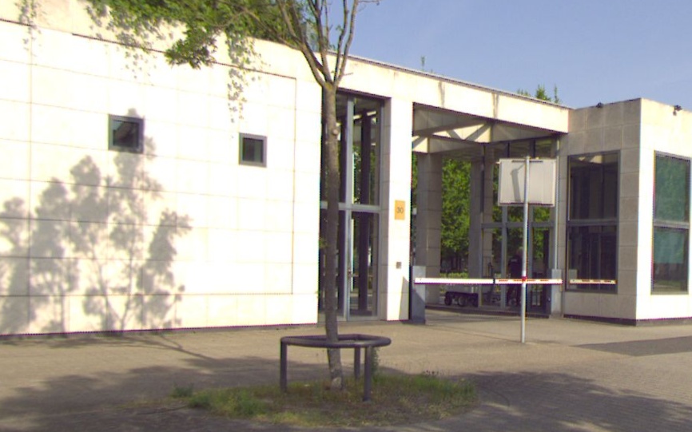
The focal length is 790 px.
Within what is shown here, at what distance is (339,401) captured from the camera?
8.31 m

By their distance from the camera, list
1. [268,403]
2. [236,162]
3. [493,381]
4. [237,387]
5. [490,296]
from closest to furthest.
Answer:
[268,403], [237,387], [493,381], [236,162], [490,296]

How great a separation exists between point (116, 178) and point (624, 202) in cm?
1200

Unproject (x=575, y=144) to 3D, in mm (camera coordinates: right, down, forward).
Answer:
(6192, -1881, 20889)

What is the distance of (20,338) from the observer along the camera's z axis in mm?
13402

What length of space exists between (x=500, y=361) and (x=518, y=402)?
10.6ft

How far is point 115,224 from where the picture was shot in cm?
1451

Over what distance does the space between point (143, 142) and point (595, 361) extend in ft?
28.4

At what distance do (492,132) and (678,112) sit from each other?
5611 millimetres

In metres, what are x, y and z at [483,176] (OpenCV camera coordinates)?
(4.05, -1.15, 23.13)

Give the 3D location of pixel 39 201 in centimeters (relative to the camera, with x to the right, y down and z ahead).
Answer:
(-489, -19, 1388)

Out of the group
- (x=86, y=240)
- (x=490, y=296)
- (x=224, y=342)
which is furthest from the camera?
(x=490, y=296)

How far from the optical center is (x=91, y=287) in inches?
561

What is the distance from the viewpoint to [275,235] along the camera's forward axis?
16.2 metres

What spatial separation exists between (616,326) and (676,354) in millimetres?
5112

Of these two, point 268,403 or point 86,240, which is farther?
point 86,240

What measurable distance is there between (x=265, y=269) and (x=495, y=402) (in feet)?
27.0

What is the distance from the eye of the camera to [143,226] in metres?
14.8

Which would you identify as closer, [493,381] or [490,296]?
[493,381]

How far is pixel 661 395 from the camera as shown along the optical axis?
911 centimetres

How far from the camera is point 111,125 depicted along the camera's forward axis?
47.8 ft

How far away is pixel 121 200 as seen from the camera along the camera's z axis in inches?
574

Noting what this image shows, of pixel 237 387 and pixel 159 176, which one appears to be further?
pixel 159 176
